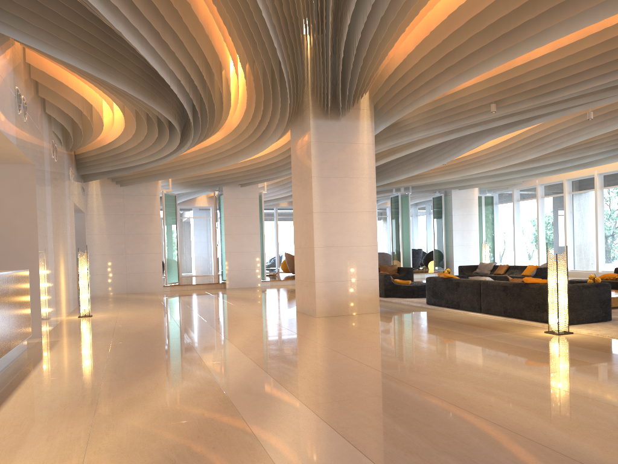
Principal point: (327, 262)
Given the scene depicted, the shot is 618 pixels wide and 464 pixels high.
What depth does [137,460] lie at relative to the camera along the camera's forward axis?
10.0 feet

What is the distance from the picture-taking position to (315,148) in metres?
9.51

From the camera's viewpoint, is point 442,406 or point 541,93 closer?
point 442,406

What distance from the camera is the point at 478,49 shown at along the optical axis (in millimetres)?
7029

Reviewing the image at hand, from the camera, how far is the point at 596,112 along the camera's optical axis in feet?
35.6

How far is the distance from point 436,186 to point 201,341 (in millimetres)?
15545

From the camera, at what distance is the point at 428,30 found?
6.90 m

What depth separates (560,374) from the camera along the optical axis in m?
4.80

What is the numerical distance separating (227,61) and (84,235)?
10486 mm

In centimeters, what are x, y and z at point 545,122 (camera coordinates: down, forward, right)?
(-320, 1226, 500)

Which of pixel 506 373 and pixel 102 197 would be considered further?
pixel 102 197

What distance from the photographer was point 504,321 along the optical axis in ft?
27.4

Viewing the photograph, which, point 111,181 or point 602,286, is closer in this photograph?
point 602,286

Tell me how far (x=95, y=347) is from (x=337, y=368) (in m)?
3.56

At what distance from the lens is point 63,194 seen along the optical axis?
1140 cm

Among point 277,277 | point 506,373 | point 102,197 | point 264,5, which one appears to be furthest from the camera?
point 277,277

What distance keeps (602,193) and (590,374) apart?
15264 millimetres

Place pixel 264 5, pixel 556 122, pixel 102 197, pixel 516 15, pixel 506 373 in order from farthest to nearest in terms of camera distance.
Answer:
pixel 102 197 > pixel 556 122 > pixel 516 15 > pixel 264 5 > pixel 506 373

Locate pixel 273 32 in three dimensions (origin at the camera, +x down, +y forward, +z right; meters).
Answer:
(-2.54, 5.93, -0.60)

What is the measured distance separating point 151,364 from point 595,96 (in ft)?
26.0

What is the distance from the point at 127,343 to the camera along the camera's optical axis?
23.9 feet

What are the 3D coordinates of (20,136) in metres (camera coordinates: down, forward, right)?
(-1.66, 7.01, -4.02)

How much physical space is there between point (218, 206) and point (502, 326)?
13.7 metres
